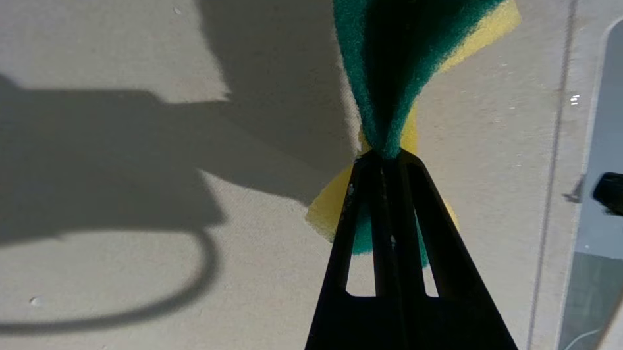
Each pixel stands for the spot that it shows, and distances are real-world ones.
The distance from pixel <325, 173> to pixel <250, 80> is 49 millimetres.
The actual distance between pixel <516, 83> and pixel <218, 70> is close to 120 millimetres.
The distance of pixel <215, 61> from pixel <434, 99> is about 89 millimetres.
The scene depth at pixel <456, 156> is 180 millimetres.
